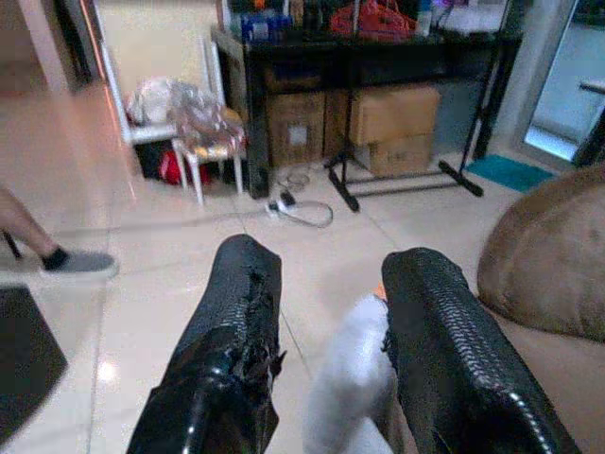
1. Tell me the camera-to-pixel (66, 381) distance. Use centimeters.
105.0 cm
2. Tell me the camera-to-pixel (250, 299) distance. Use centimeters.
7.0 cm
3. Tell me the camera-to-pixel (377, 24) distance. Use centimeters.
144.1 cm
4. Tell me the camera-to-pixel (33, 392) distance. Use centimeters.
97.1 cm
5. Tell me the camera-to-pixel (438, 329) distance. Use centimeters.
6.7 cm
